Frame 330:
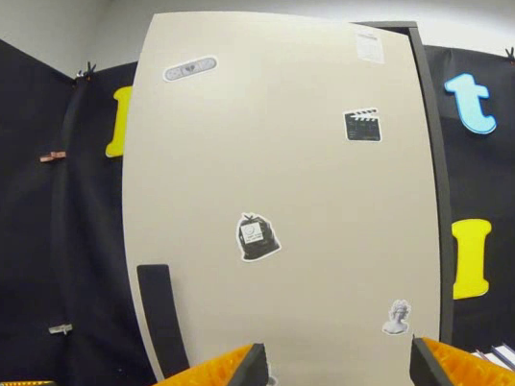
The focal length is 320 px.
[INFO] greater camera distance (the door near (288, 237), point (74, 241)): point (74, 241)
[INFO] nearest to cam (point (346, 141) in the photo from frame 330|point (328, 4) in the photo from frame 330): point (346, 141) in the photo from frame 330
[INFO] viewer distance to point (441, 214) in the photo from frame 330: 31.3 centimetres
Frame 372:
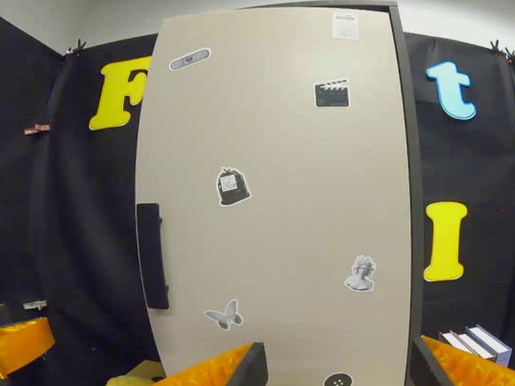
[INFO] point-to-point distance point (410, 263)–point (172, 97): 38.1 centimetres
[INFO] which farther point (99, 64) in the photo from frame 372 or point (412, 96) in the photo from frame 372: point (99, 64) in the photo from frame 372
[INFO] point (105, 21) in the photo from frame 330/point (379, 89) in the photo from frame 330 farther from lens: point (105, 21) in the photo from frame 330
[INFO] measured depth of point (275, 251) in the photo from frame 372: 34.4 centimetres
